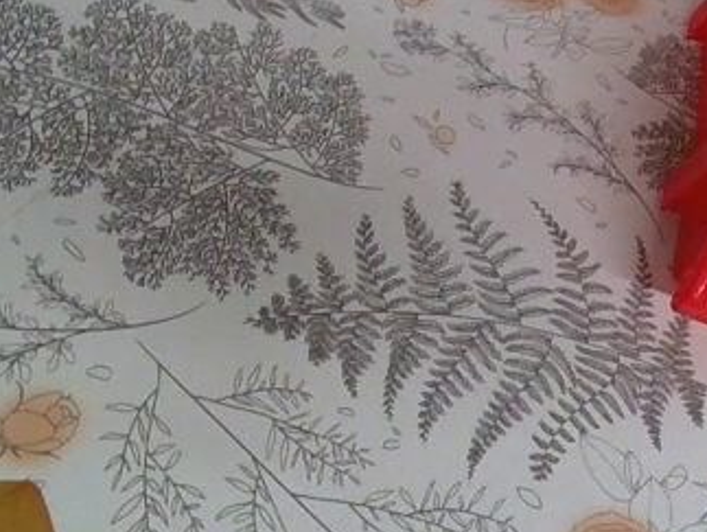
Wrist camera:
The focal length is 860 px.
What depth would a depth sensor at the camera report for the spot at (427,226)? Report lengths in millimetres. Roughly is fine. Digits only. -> 296
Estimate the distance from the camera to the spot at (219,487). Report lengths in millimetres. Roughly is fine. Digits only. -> 251
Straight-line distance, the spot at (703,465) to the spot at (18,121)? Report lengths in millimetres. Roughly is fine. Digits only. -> 251
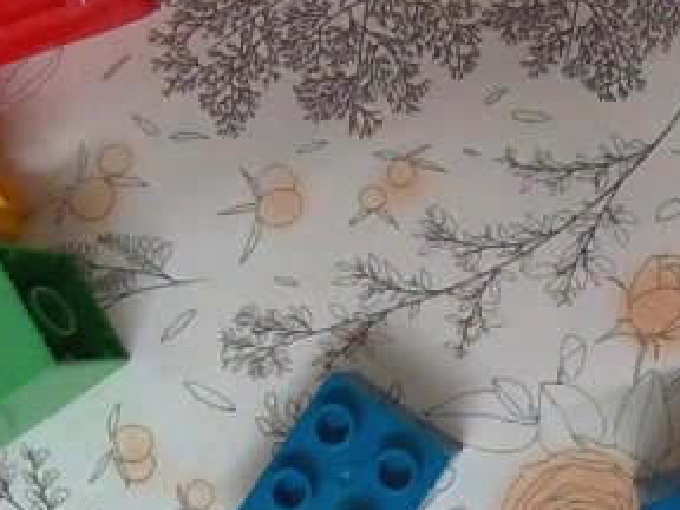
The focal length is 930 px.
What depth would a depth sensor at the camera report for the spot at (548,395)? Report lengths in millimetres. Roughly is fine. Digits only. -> 206
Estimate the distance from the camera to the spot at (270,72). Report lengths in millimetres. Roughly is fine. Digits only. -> 230
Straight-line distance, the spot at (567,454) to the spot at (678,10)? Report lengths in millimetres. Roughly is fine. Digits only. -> 106
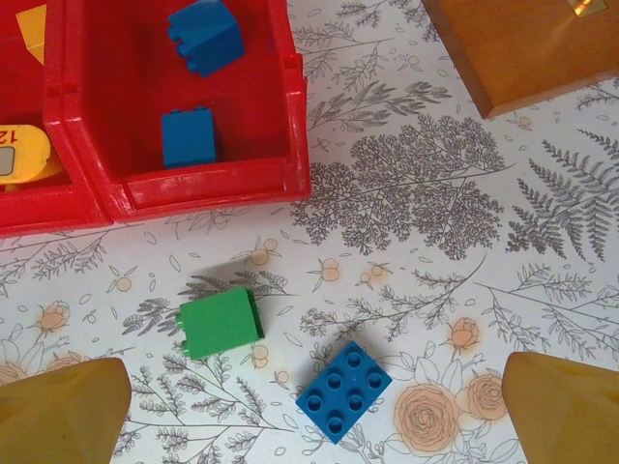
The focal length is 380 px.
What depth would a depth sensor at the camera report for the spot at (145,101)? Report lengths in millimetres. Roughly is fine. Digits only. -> 273
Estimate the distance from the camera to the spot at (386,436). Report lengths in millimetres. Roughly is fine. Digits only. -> 224
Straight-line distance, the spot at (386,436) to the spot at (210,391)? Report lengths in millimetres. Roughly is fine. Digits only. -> 109
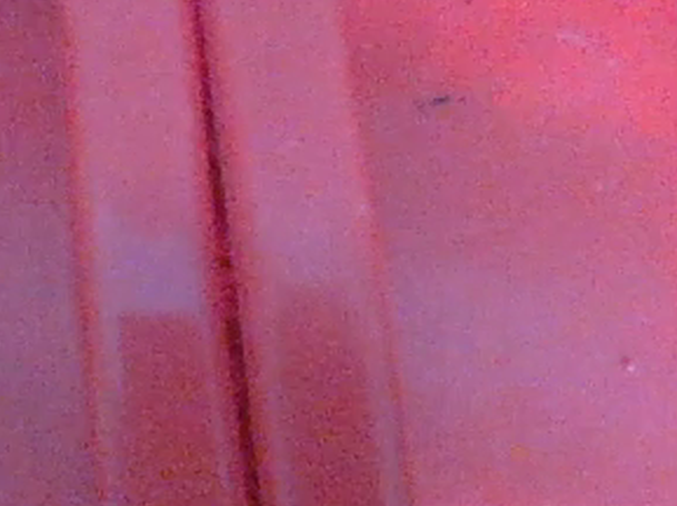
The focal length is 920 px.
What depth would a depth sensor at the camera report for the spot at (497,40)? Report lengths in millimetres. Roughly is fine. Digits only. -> 148
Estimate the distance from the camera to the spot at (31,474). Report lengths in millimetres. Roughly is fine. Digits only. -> 122
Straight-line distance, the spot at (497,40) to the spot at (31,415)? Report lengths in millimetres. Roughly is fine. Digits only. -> 91
